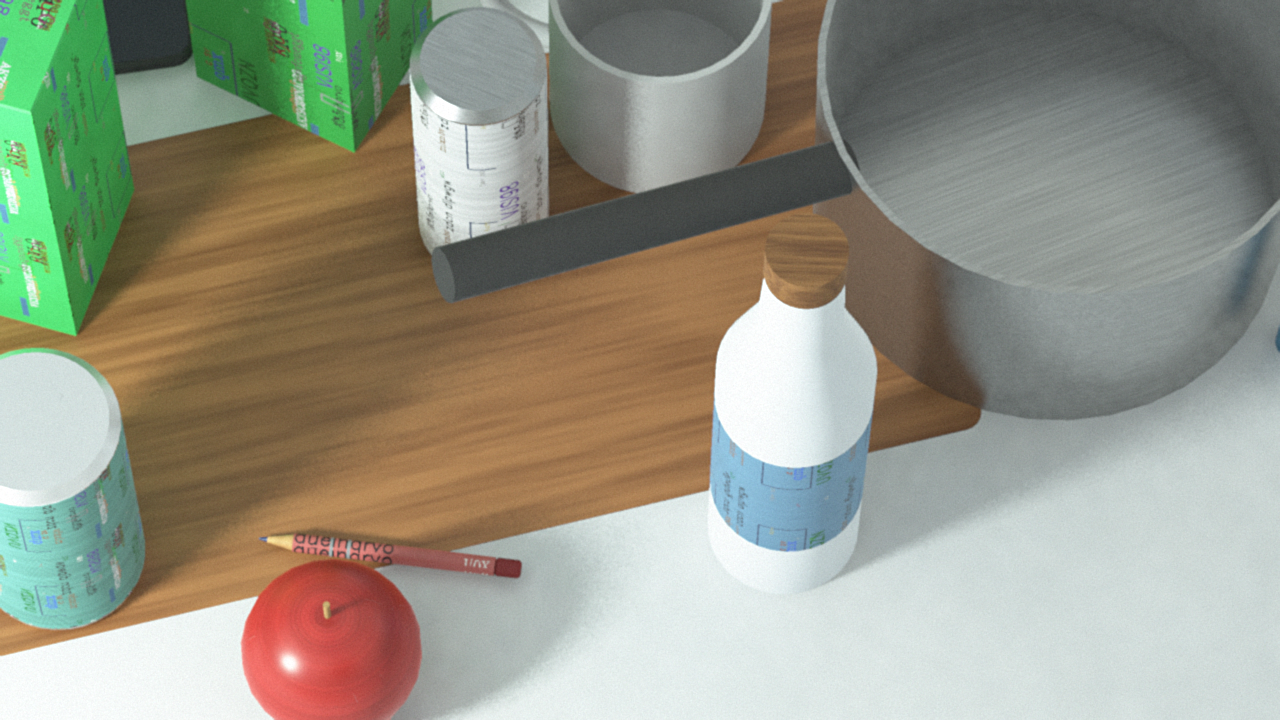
### Distance, the pen at (398, 555) to the can at (64, 493)?
~17 cm

### How far back from the lens is the can at (64, 493)?
~179 cm

### Estimate the camera's range to the pot at (1004, 188).
~199 cm

### How much distance lies between the pot at (1004, 188) and point (664, 263), point to point?
~14 cm

### how far away is point (59, 32) from the camera in this shot
~181 cm

### Estimate the camera's range to point (997, 154).
~200 cm

### Depth reading at the pen at (398, 555)?
~191 cm

